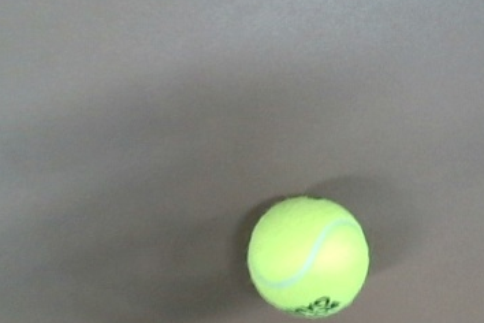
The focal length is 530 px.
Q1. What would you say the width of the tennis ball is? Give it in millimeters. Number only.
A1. 68

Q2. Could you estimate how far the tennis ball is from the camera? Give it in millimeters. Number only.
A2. 280

